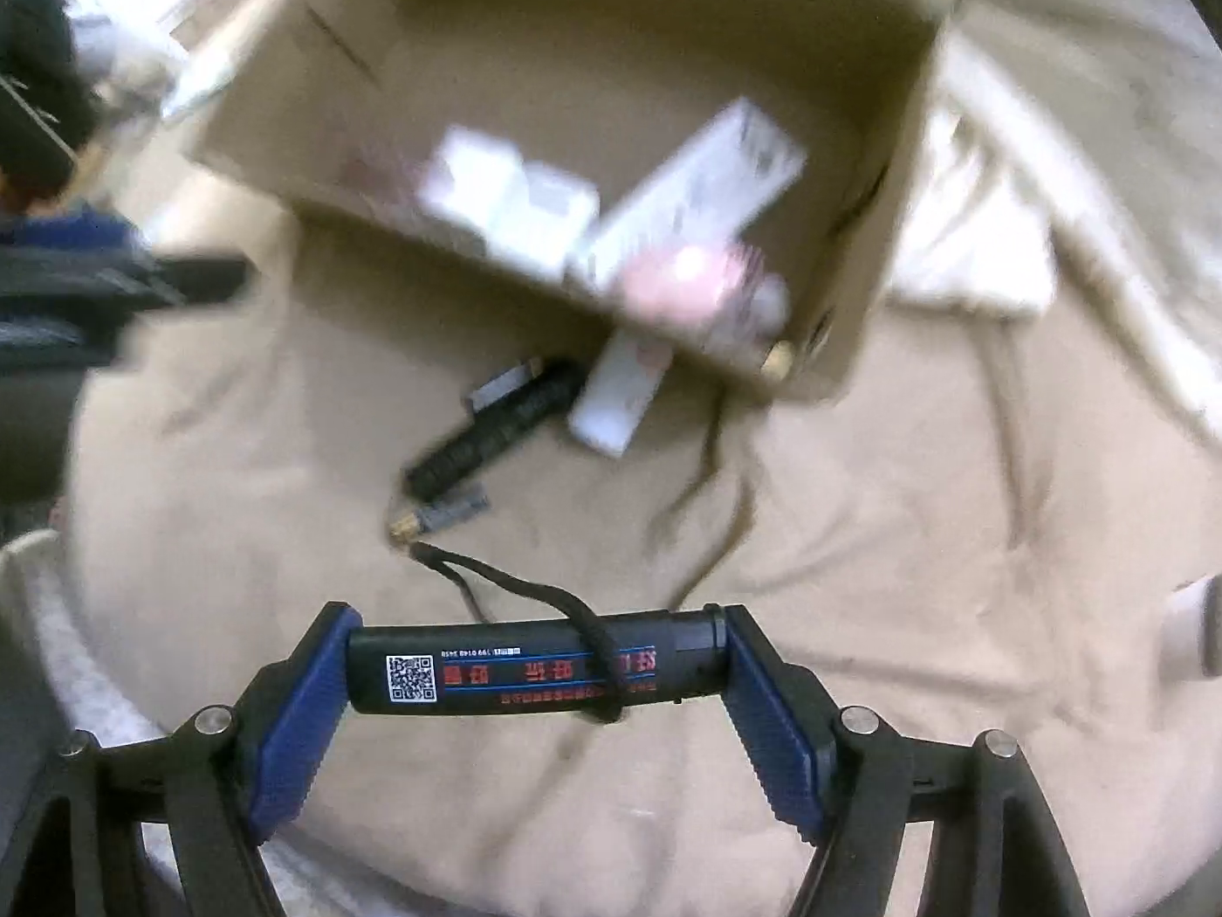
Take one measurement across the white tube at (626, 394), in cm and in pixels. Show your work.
True size ≈ 2.8 cm
Endpoints: (589, 375), (648, 405)
Size in pixels = √((648 - 589)² + (405 - 375)²) = 66 px
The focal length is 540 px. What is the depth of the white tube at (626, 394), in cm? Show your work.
Depth = focal length × true size / size in pixels = 540 × 2.8 / 66 = 22.9 cm
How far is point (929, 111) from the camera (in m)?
0.12
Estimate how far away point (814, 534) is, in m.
0.21
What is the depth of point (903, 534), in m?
0.21
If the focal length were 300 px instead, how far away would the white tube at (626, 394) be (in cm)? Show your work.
Depth = focal length × true size / size in pixels = 300 × 2.8 / 66 = 12.7 cm
